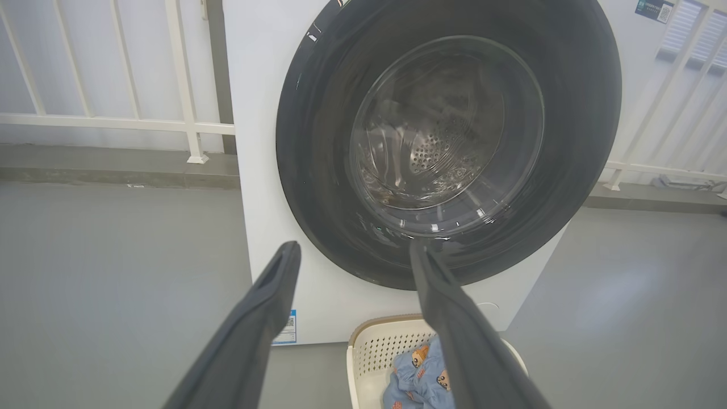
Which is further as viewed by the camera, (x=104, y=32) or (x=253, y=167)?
(x=104, y=32)

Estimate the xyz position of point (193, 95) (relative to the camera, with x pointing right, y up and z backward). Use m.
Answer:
(-0.627, 0.380, -1.019)

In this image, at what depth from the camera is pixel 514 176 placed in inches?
17.74

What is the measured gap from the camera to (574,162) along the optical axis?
402 mm

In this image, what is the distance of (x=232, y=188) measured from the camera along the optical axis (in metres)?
1.112

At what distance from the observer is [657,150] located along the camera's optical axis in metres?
1.325

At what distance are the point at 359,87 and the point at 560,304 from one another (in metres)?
0.848

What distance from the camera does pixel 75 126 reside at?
1048 millimetres

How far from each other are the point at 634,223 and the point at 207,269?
5.817 feet

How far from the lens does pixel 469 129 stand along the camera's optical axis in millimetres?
440

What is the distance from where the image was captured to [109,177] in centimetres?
103.0

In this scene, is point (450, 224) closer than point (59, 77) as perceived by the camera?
Yes

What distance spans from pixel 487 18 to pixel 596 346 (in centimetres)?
80.5

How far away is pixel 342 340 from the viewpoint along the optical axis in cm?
58.8

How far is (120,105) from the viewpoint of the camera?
995mm

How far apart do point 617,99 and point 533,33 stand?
0.497 ft

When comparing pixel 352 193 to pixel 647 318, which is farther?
pixel 647 318

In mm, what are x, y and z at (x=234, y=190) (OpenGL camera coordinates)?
(-513, 30, -1116)

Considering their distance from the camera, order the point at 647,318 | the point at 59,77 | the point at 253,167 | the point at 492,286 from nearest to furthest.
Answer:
the point at 253,167
the point at 492,286
the point at 647,318
the point at 59,77

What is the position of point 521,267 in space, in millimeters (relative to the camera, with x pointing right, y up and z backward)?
(322, -143, -560)

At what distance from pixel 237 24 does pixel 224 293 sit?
2.060ft

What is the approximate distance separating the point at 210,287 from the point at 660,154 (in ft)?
6.726

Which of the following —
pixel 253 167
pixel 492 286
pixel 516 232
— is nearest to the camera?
pixel 253 167
